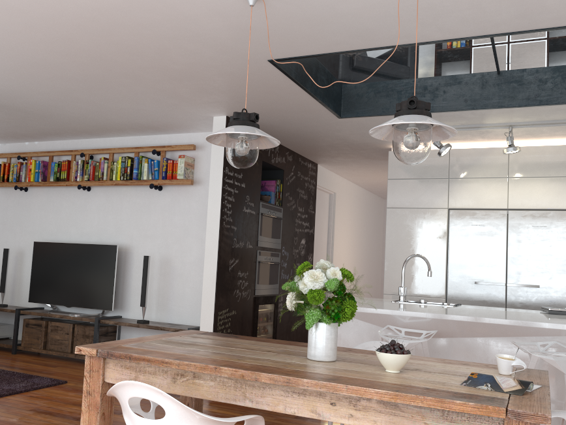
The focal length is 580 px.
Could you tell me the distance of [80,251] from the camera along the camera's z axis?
6.36m

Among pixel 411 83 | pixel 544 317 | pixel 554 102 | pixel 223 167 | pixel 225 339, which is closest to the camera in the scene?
pixel 225 339

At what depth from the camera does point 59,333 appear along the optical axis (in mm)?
6214

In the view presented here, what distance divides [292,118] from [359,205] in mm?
4307

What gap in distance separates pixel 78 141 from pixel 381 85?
371 cm

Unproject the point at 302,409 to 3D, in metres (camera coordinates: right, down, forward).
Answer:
(0.07, 0.73, 2.15)

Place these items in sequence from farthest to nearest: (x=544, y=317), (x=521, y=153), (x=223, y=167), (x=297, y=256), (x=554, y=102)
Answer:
(x=297, y=256) → (x=521, y=153) → (x=223, y=167) → (x=554, y=102) → (x=544, y=317)

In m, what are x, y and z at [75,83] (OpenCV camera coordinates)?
(-1.66, -1.03, 4.59)

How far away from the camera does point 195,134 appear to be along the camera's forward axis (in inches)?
242

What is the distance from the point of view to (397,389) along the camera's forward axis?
202 centimetres

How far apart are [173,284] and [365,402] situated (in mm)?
4248

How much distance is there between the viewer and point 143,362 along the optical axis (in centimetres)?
239

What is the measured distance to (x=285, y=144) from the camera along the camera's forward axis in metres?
6.51

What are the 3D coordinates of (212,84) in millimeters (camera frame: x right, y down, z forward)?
(-548, -988, 4461)

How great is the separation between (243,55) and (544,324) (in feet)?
8.60

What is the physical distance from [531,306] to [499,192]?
1129mm

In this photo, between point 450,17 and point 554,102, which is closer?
point 450,17

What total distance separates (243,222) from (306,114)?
1.26 meters

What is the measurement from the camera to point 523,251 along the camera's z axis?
223 inches

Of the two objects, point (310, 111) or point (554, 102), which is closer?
point (554, 102)

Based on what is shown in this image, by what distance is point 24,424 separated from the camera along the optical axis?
3.80m

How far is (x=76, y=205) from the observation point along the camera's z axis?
6.70m

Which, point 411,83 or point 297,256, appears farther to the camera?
point 297,256
